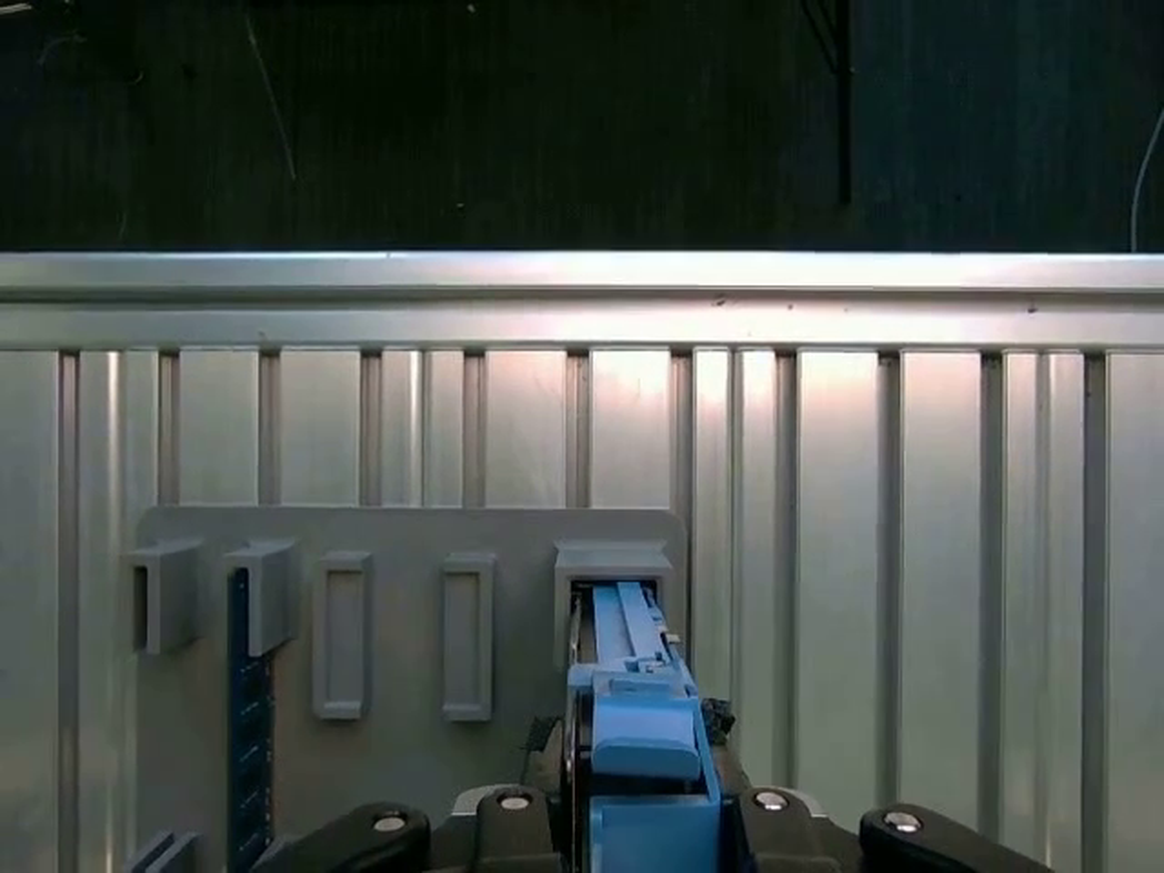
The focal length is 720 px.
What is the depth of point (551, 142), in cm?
109.5
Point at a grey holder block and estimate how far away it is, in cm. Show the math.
Position in the image: (466, 571)
Edge pixels: (469, 553), (469, 721)
Apparent size = 721 - 553 = 168 px
Actual size ≈ 6.0 cm
Distance = focal length · actual size / apparent size = 720 · 6.0 / 168 = 25.7 cm
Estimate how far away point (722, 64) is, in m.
1.091
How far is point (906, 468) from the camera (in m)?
0.274
